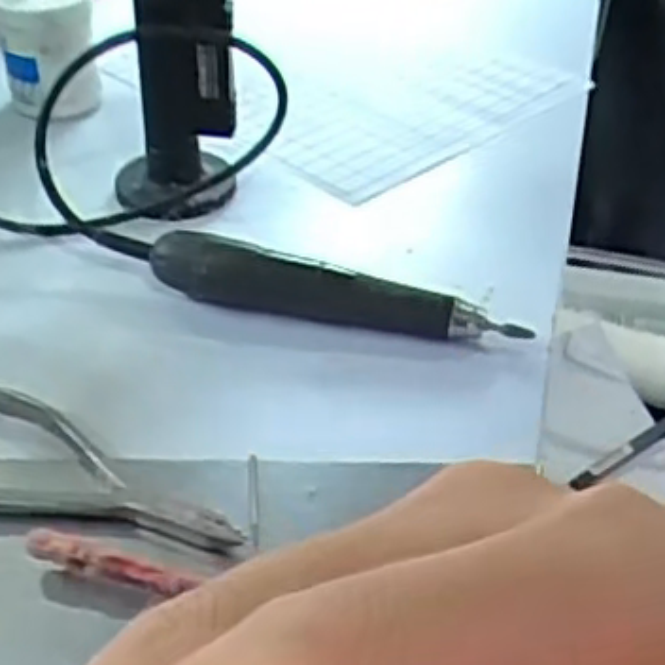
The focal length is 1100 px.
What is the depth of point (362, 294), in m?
0.47
